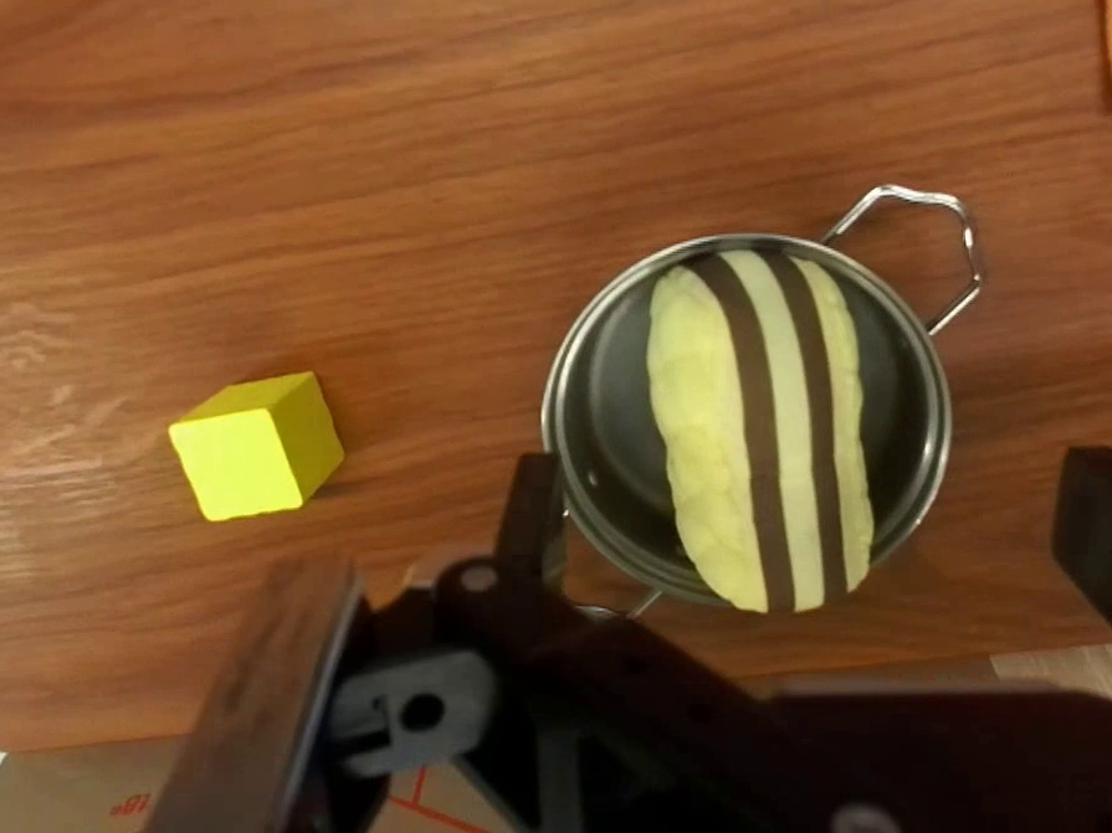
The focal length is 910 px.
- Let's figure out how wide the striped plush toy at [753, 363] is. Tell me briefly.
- roughly 4.4 centimetres
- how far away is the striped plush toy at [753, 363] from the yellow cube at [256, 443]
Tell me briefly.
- Around 14.0 centimetres, point to point.
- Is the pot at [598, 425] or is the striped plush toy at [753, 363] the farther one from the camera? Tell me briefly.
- The pot is more distant.
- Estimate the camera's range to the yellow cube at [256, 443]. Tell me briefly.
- The yellow cube at [256, 443] sits about 24.5 centimetres away.
